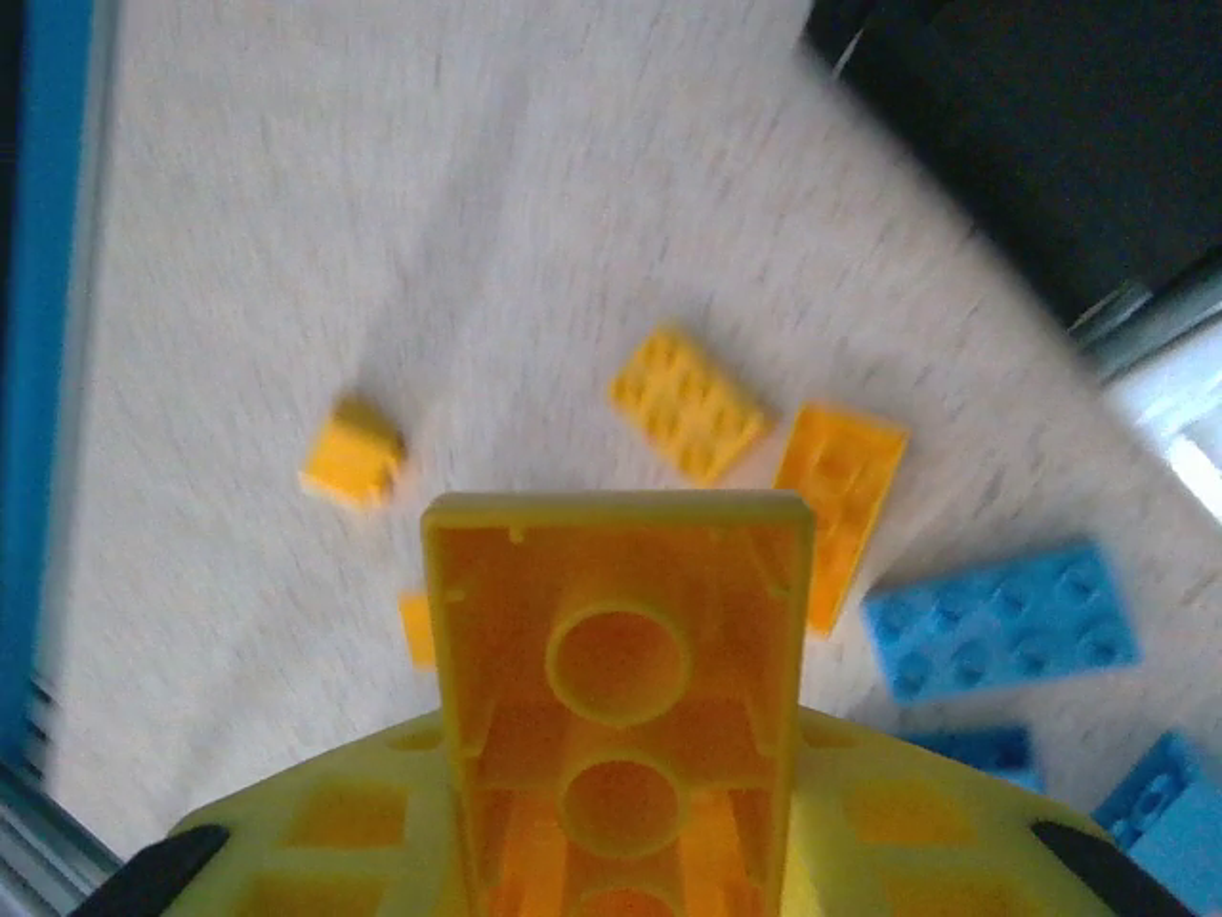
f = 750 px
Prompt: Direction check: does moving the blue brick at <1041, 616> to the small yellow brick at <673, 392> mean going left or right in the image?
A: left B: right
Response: A

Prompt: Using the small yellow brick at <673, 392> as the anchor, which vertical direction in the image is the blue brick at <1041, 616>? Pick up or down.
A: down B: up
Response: A

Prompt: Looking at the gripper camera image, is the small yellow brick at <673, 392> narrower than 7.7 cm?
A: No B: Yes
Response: B

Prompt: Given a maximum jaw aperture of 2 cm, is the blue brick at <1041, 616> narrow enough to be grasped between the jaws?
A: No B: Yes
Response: A

